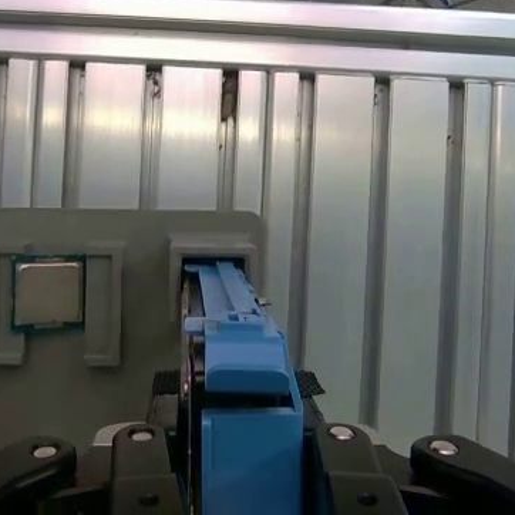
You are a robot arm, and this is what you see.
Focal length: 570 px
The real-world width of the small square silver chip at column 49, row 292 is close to 3.2 cm.
